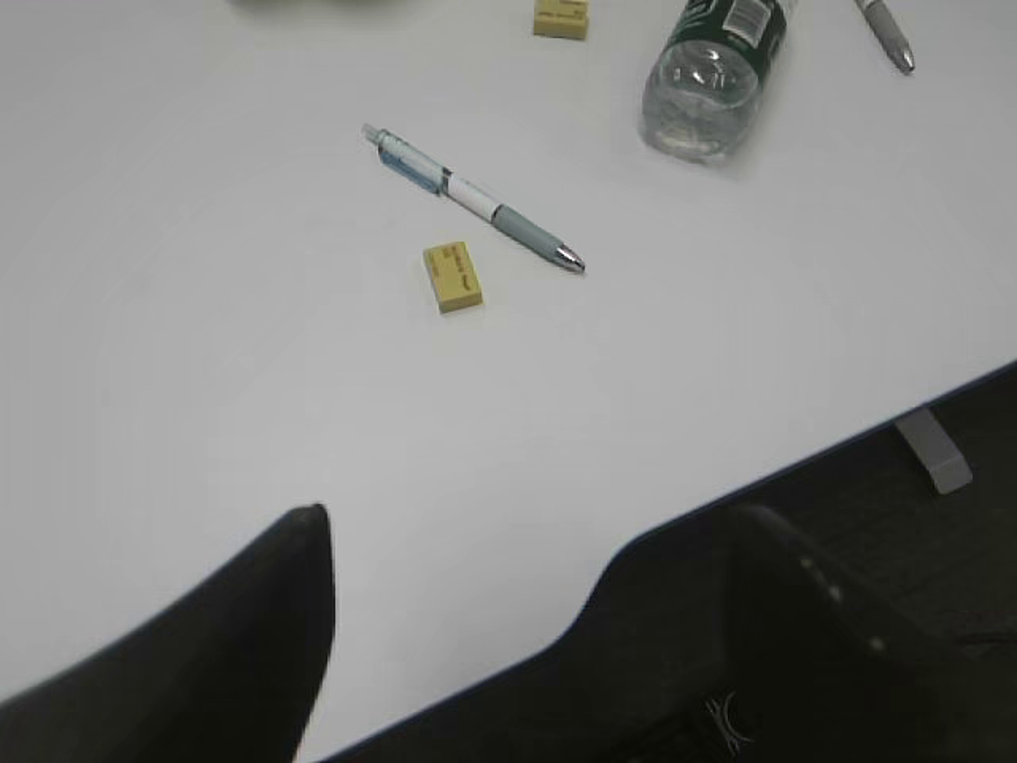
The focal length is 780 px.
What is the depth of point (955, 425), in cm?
123.6
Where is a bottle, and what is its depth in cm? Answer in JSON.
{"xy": [707, 78], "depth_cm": 39.6}
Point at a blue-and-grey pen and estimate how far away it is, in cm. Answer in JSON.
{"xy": [415, 166], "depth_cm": 41.7}
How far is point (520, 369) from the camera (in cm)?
37.0
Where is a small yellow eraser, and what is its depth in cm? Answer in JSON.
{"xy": [450, 269], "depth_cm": 38.2}
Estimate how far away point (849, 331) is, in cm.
38.6
